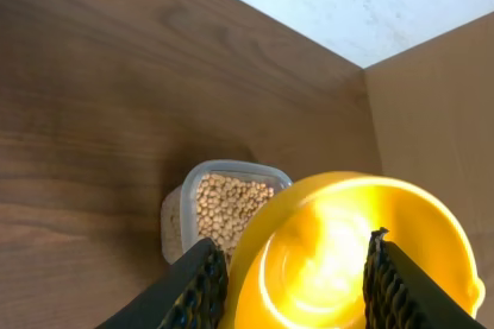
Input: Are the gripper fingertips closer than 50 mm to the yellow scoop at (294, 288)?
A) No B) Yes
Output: B)
